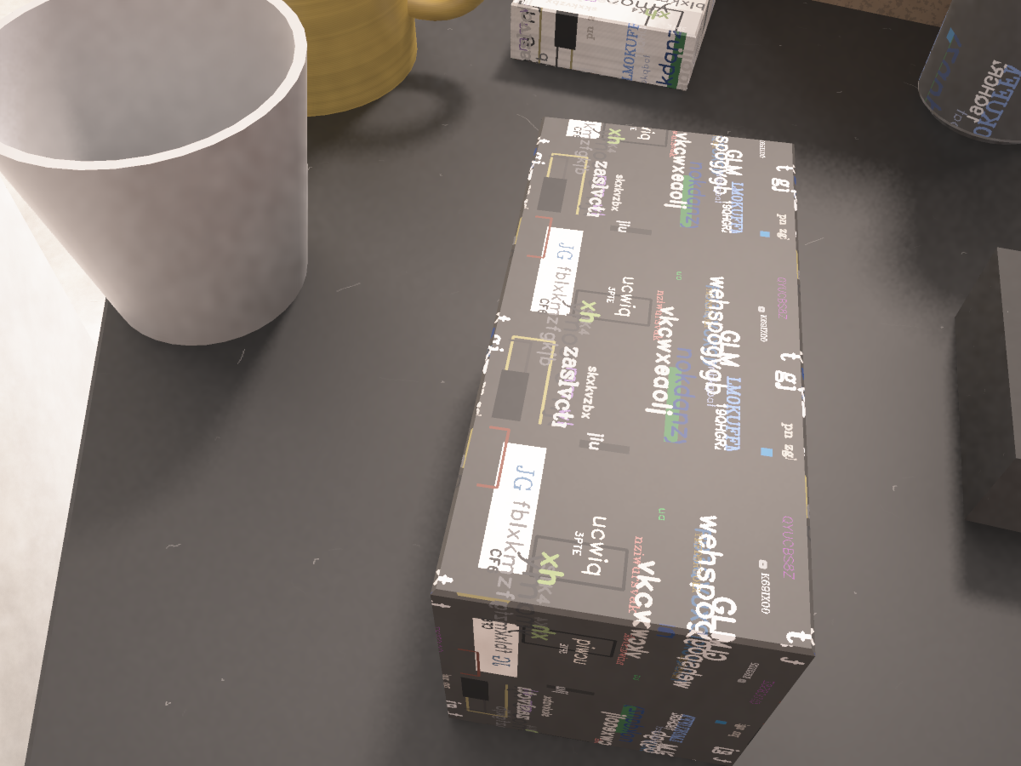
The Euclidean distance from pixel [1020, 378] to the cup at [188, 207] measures 21cm.
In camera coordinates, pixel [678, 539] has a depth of 15cm.
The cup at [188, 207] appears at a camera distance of 22cm.
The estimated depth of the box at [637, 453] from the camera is 16cm.
